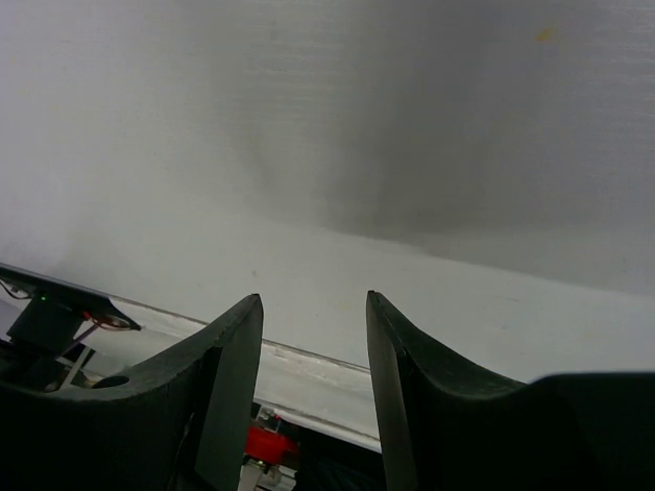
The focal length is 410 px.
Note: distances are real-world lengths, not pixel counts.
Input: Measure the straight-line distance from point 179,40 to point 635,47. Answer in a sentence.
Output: Measured point to point, point 179,40 and point 635,47 are 11 cm apart.
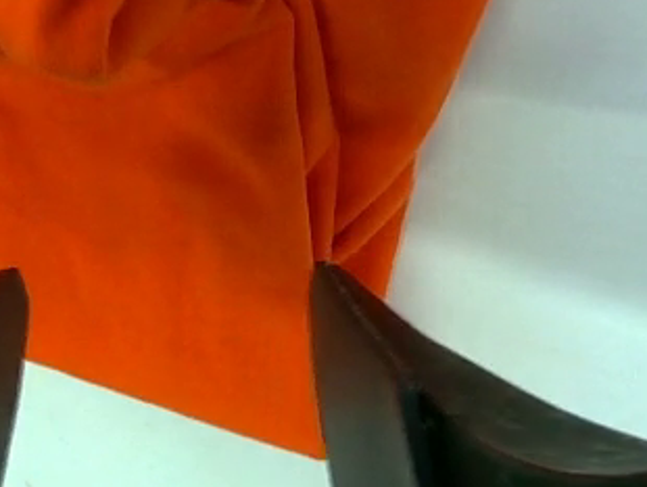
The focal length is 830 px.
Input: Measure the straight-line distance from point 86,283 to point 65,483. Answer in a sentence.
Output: Measured point to point, point 86,283 and point 65,483 are 20 cm apart.
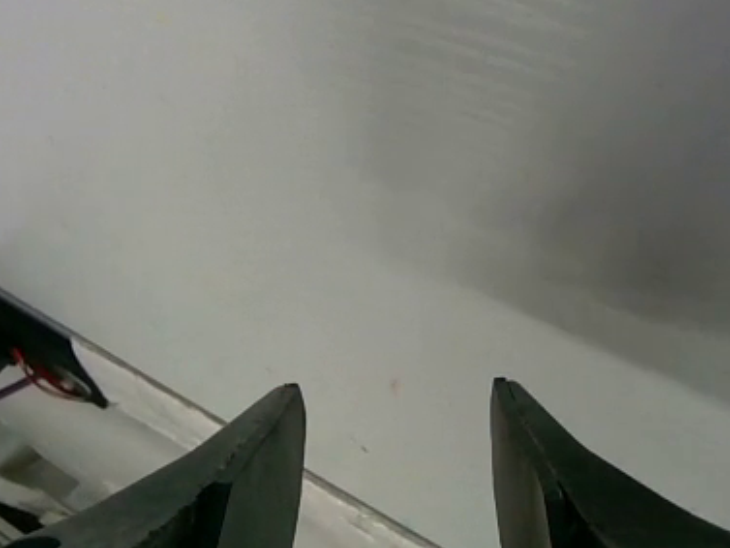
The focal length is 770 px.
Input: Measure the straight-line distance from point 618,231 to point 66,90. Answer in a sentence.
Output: Measured point to point, point 618,231 and point 66,90 are 16 cm apart.
